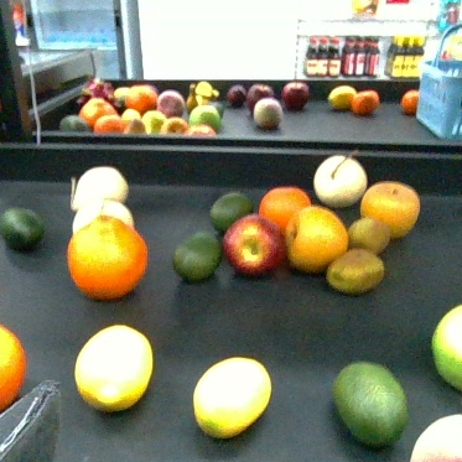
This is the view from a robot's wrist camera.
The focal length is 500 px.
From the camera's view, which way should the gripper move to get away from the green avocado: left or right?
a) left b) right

a

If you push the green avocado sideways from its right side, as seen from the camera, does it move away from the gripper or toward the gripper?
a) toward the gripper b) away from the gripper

a

